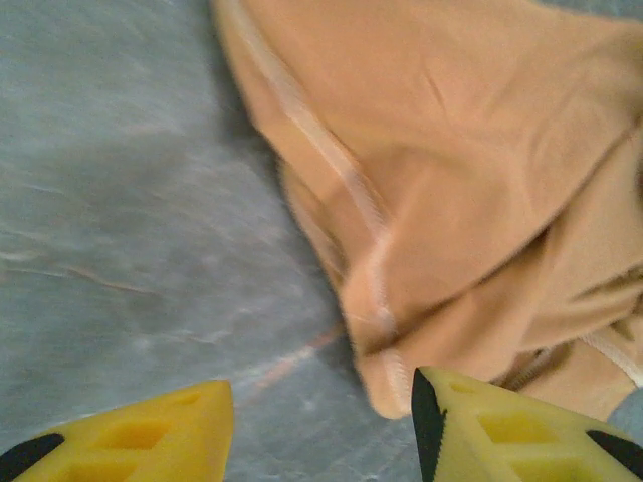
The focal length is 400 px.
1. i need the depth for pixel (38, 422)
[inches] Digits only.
5.2
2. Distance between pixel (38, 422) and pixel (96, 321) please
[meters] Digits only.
0.038
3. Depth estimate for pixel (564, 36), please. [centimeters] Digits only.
20.9
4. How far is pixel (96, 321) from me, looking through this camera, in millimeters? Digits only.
137
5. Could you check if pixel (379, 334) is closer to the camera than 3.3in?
no
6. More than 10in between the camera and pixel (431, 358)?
no
